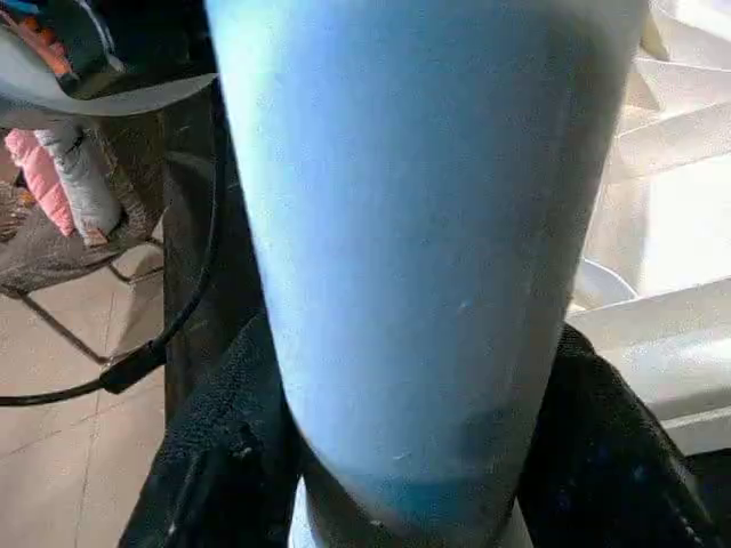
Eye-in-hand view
Input: Depth reading at the point at [408, 484], in cm? A rough figure will do. Format: JSON
Output: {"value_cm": 7}
Input: Give the depth of the tube near [422, 230] relative to the camera. [cm] A rough figure will do. Format: JSON
Output: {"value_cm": 5}
Input: Has the point at [500, 98] got more than 2.1 cm of space between it and the camera? Format: JSON
Output: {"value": true}
Input: How far back from the lens is the point at [486, 177], in cm? A rough figure will do. Format: JSON
Output: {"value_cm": 5}
Input: The point at [386, 452] or the point at [364, 69], farther from camera? Format: JSON
Output: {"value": "point at [386, 452]"}
